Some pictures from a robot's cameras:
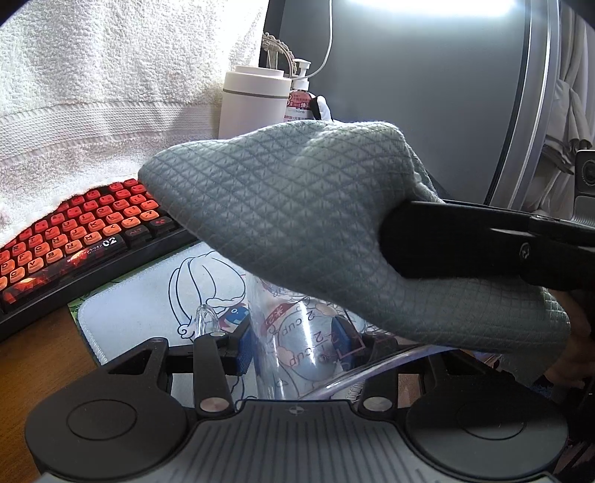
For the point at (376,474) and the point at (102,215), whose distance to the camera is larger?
point at (102,215)
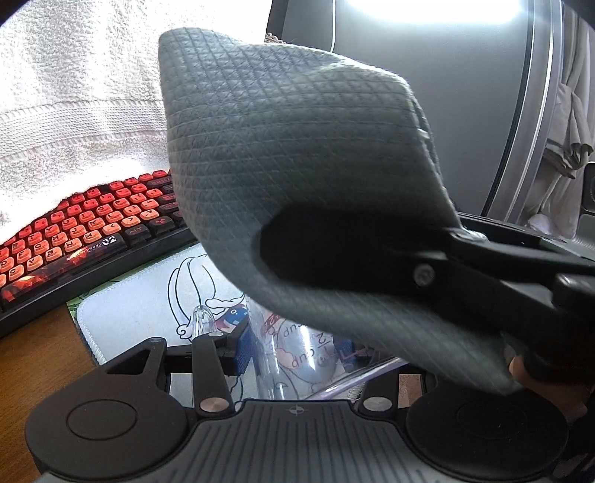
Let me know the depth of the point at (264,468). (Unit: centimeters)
4
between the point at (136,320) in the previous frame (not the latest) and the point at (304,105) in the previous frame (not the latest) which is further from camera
point at (304,105) in the previous frame (not the latest)
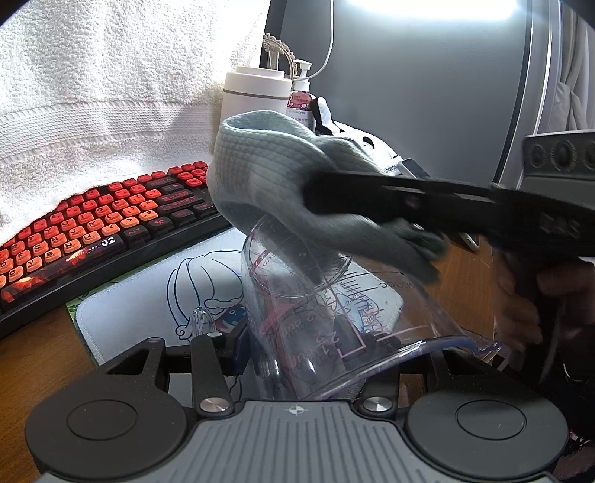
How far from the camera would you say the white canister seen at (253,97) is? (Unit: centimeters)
31
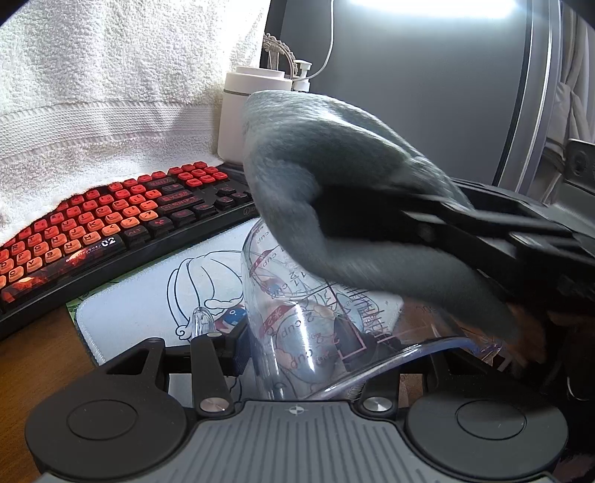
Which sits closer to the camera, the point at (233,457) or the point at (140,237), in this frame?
point at (233,457)
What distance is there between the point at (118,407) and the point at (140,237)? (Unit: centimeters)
17
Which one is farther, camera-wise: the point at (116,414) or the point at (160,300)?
point at (160,300)
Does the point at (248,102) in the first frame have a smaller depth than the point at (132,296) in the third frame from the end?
No.
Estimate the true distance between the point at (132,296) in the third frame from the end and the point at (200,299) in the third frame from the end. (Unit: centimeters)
5
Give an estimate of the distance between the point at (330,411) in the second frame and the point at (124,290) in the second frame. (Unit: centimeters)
17
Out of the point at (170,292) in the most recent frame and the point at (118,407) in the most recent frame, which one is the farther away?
point at (170,292) in the most recent frame
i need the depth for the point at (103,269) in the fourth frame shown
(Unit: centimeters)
17
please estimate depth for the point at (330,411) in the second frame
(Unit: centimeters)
6
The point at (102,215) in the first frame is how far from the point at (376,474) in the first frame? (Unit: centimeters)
26
